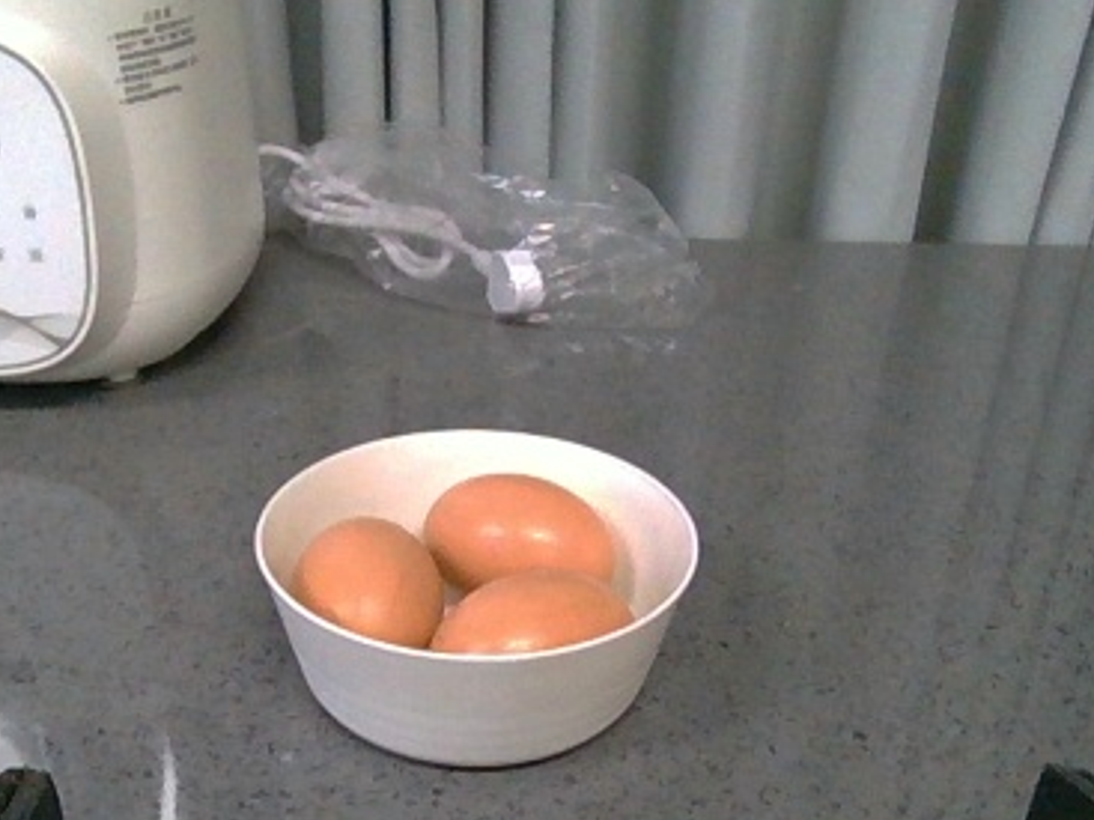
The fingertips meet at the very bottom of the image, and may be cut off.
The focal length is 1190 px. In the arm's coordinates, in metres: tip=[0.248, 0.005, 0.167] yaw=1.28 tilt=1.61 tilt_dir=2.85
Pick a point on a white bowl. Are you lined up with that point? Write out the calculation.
White bowl: at (436, 708)
Where the gripper would land if lowered straight down: below the picture
Error right in the picture ≈ -0.008 m
Error up in the picture ≈ 0.156 m
Picture right, in the arm's axes = (cos(yaw), sin(yaw)) = (cos(1.28), sin(1.28)) = (0.287, 0.958)
Picture up, in the arm's axes = (-sin(yaw), cos(yaw)) = (-0.958, 0.287)
Move = error right × picture right + error up × picture up = -0.008 × (0.287, 0.958) + 0.156 × (-0.958, 0.287) = (-0.152, 0.037) m
Target = tip + move = (0.248, 0.005) + (-0.152, 0.037) = (0.096, 0.042) m
Length of the move = √((-0.152)² + 0.037²) = 0.156 m
Lined up (within 0.02 m)? 0.156 ≥ 0.02, so no
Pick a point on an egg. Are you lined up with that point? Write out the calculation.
Egg: at (365, 574)
Where the gripper would land if lowered straight down: below the picture
Error right in the picture ≈ -0.027 m
Error up in the picture ≈ 0.194 m
Picture right, in the arm's axes = (cos(yaw), sin(yaw)) = (cos(1.28), sin(1.28)) = (0.287, 0.958)
Picture up, in the arm's axes = (-sin(yaw), cos(yaw)) = (-0.958, 0.287)
Move = error right × picture right + error up × picture up = -0.027 × (0.287, 0.958) + 0.194 × (-0.958, 0.287) = (-0.194, 0.030) m
Target = tip + move = (0.248, 0.005) + (-0.194, 0.030) = (0.054, 0.035) m
Length of the move = √((-0.194)² + 0.030²) = 0.196 m
Lined up (within 0.02 m)? 0.196 ≥ 0.02, so no
